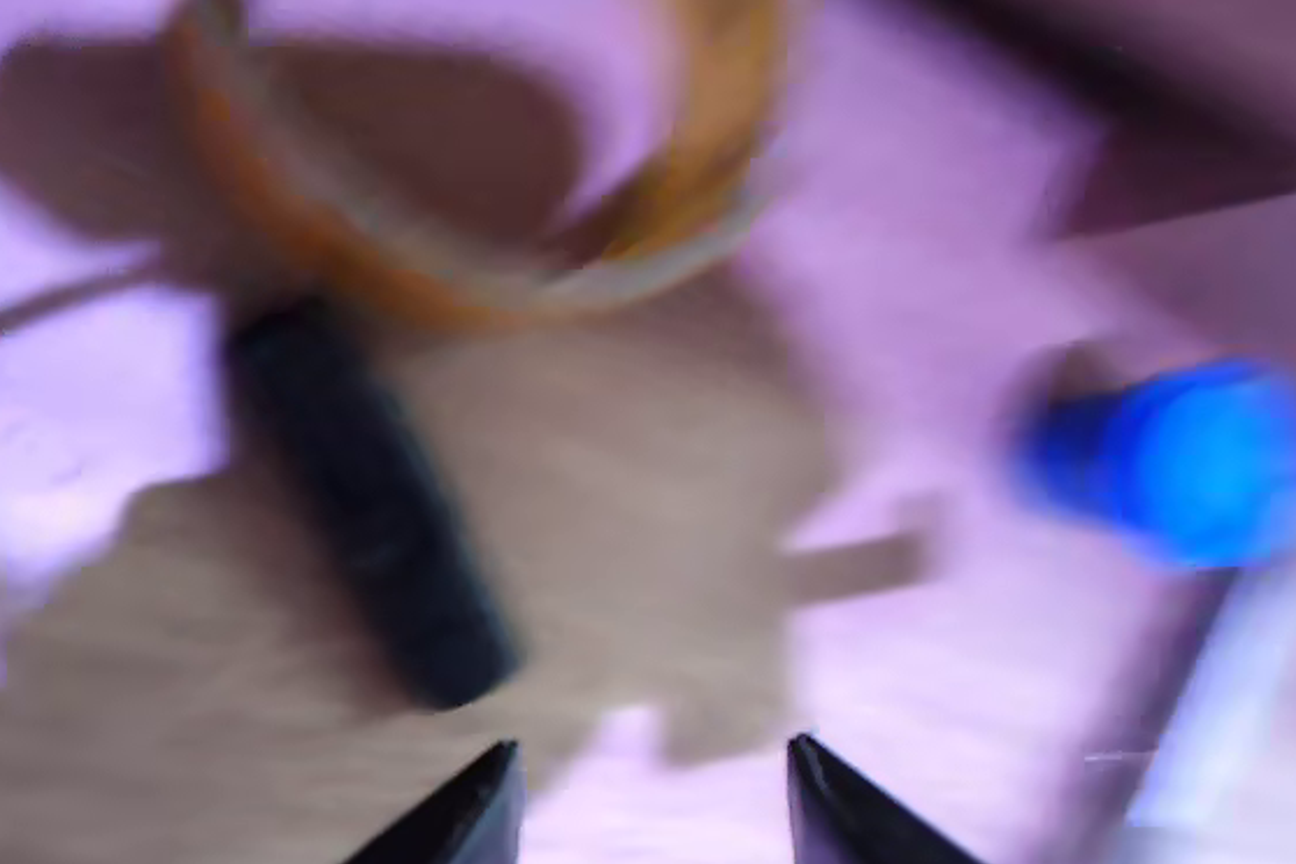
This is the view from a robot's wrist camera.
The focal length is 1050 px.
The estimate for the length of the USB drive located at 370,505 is 7.0 cm.
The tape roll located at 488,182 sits 18.1 cm from the camera.
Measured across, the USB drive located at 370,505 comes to 2.2 cm.
